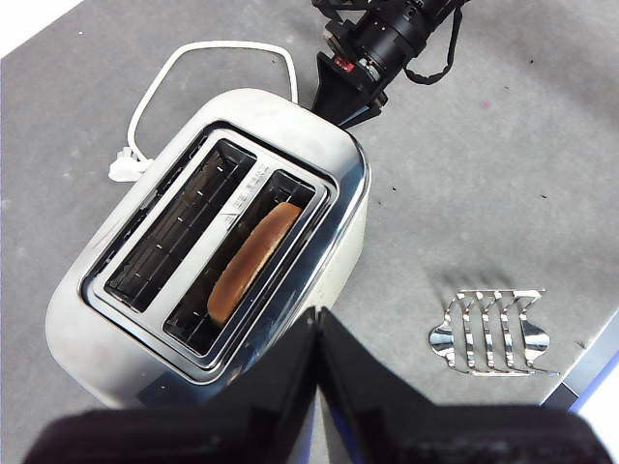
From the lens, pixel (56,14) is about 630 mm away.
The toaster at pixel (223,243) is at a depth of 315 mm.
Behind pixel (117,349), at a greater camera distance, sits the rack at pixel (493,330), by 165 mm.
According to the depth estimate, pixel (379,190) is 514 mm from the camera.
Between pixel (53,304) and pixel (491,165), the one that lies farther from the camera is pixel (491,165).
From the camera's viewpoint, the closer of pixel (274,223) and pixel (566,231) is pixel (274,223).
